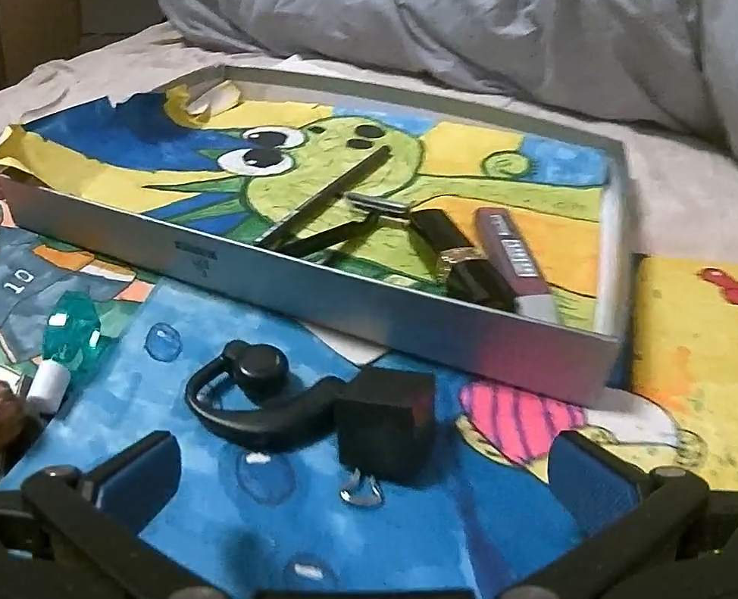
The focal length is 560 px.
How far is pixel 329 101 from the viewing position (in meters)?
0.456

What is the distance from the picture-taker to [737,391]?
0.217 meters

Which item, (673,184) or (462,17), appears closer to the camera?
(673,184)

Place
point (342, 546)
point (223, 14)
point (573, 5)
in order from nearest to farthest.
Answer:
1. point (342, 546)
2. point (573, 5)
3. point (223, 14)

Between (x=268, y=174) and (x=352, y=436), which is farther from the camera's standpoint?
(x=268, y=174)

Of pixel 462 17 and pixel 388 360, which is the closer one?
pixel 388 360

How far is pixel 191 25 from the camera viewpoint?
2.162 feet

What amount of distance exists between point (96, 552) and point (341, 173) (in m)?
0.330

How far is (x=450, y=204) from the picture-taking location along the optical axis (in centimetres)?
34.2

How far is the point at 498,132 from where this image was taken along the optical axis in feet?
1.372

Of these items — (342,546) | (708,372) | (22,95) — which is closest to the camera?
(342,546)

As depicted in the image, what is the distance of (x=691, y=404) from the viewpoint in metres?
0.213

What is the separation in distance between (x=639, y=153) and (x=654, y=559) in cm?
46.2

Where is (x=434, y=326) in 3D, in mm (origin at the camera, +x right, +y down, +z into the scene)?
(25, 10, 219)

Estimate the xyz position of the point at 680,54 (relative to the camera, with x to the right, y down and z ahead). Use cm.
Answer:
(28.8, -22.8, 43.0)

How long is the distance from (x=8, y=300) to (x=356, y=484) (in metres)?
0.207

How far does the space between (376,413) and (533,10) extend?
18.11 inches

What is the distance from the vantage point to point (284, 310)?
0.248 meters

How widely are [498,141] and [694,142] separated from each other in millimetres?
250

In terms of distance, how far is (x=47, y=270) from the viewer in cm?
27.5

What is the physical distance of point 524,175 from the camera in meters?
0.382

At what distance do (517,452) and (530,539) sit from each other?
39 mm

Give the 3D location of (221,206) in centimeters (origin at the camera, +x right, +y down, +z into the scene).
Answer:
(-8.8, -5.6, 32.8)
